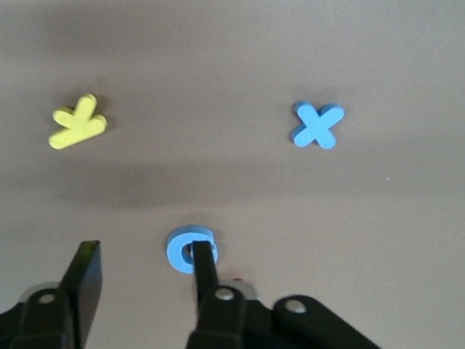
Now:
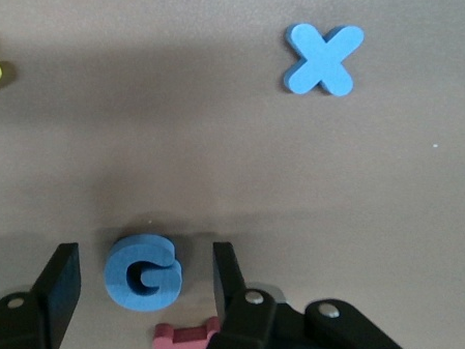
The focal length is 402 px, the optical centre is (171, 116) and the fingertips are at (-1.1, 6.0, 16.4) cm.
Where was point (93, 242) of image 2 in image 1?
[161, 229]
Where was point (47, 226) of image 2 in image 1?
[131, 217]
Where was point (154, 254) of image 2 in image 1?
[200, 239]
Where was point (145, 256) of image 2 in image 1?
[194, 240]
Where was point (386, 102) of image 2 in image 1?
[357, 152]
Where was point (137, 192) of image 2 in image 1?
[189, 198]
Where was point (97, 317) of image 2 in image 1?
[161, 277]
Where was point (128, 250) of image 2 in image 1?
[184, 235]
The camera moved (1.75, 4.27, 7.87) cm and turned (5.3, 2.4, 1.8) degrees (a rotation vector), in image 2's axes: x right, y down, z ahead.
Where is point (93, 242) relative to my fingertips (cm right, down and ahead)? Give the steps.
Same point in image 1: (161, 229)
Lens distortion: small
Without the rotation = (161, 229) rotated by (-5.3, -2.4, -1.8) degrees = (148, 271)
Shift in x = 148 - 93 = 55 px
Pixels from centre = 148 - 171 = -23 px
Depth = (focal length × move right - pixels from centre × move ahead) / shift = (402 × 1.75 - (-23) × 7.87) / 55 = (703.5 - (-181.01)) / 55 = 884.51 / 55 = 16.1 cm
Right of the camera = (x - centre x) × depth / focal length = (93 - 171) × 16.1 / 402 = -3.1 cm
Down from the camera = (y - centre y) × depth / focal length = (242 - 116) × 16.1 / 402 = 5.0 cm
From the fingertips = (right, down, depth) - fingertips = (-3.1, 5.0, 16.1) - (-1.1, 6.0, 16.4) = (-2.0, -1.0, -0.3) cm
Between the fingers? maybe
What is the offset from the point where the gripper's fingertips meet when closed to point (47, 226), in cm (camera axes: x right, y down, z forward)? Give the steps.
Same point in image 1: (131, 217)
Lens distortion: small
Without the rotation = (131, 217) rotated by (-5.3, -2.4, -1.8) degrees = (116, 260)
Shift in x = 116 - 47 = 69 px
Pixels from centre = 116 - 171 = -55 px
Depth = (focal length × move right - pixels from centre × move ahead) / shift = (402 × 1.75 - (-55) × 7.87) / 69 = (703.5 - (-432.85)) / 69 = 1136.35 / 69 = 16.5 cm
Right of the camera = (x - centre x) × depth / focal length = (47 - 171) × 16.5 / 402 = -5.1 cm
Down from the camera = (y - centre y) × depth / focal length = (226 - 116) × 16.5 / 402 = 4.5 cm
From the fingertips = (right, down, depth) - fingertips = (-5.1, 4.5, 16.5) - (-1.1, 6.0, 16.4) = (-4.0, -1.5, 0.1) cm
Between the fingers? maybe
